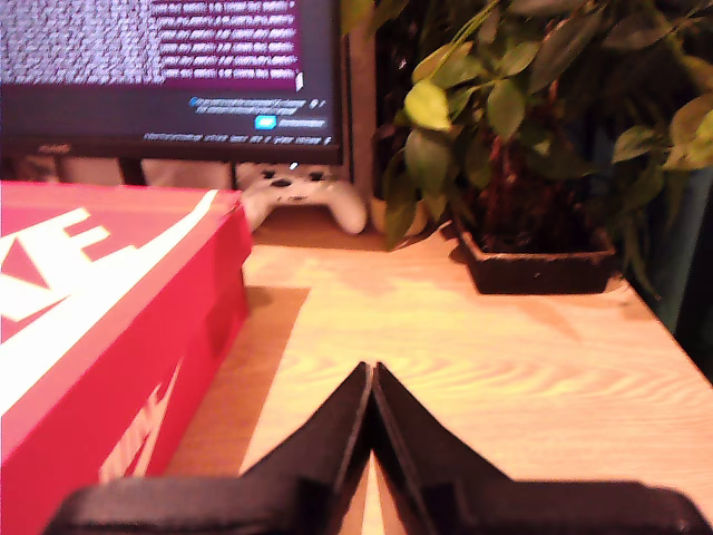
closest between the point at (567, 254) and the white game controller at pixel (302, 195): point at (567, 254)
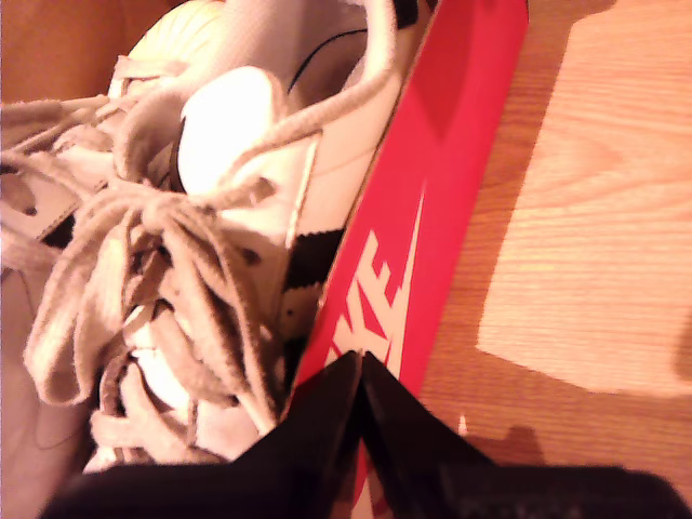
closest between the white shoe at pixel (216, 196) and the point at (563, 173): white shoe at pixel (216, 196)
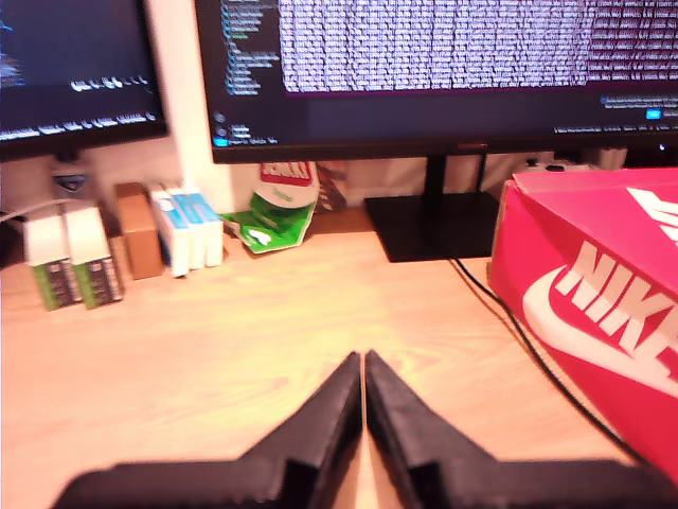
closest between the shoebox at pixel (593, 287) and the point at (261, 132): shoebox at pixel (593, 287)
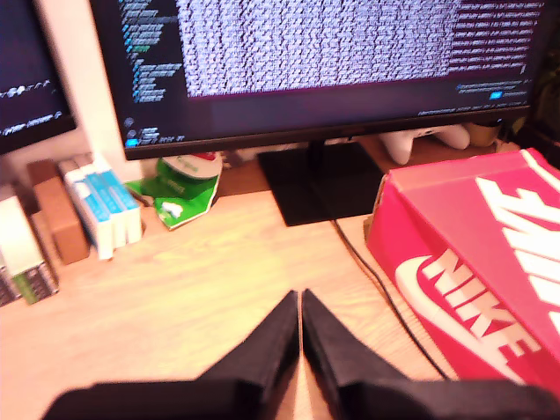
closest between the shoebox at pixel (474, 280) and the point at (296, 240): shoebox at pixel (474, 280)
